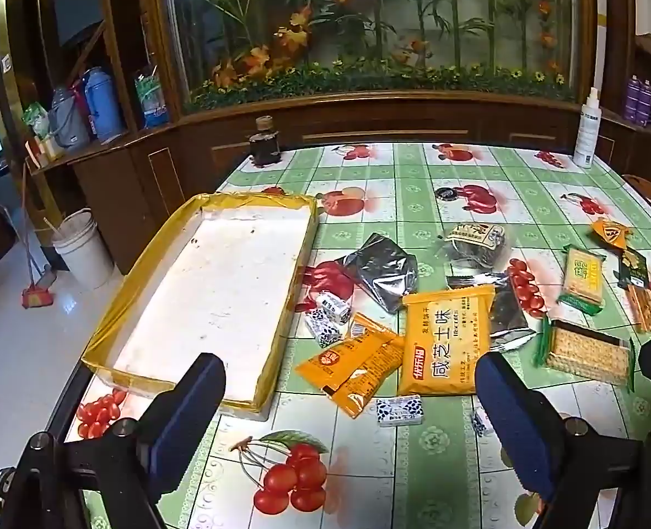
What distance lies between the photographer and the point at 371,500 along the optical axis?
0.190 m

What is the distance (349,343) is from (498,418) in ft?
0.655

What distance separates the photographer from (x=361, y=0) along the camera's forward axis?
1007 mm

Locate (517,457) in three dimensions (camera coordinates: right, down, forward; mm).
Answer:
(50, 52, 70)

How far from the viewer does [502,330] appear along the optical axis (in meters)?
0.254

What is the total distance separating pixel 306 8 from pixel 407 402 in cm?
135.3

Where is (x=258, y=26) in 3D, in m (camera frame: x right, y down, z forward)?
(-0.283, -0.944, 1.096)

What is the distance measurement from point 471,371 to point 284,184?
44.7 centimetres

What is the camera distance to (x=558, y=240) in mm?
375

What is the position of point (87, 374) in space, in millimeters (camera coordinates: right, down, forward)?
(-256, 116, 283)

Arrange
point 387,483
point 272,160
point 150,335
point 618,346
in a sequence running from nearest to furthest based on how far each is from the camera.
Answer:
point 387,483 → point 618,346 → point 150,335 → point 272,160

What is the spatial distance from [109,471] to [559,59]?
1.682 m

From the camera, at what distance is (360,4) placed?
1.018 m

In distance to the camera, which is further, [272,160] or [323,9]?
[323,9]

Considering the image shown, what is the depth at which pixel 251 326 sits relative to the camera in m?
0.329

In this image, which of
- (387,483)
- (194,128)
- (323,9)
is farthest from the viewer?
(194,128)

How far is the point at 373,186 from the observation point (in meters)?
0.531

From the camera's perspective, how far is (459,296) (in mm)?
275

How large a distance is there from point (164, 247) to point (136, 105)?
1.322 m

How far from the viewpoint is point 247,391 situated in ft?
0.887

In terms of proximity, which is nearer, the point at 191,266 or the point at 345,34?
the point at 191,266

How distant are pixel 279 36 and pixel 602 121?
1.397 meters

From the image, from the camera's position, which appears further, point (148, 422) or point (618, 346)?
point (618, 346)
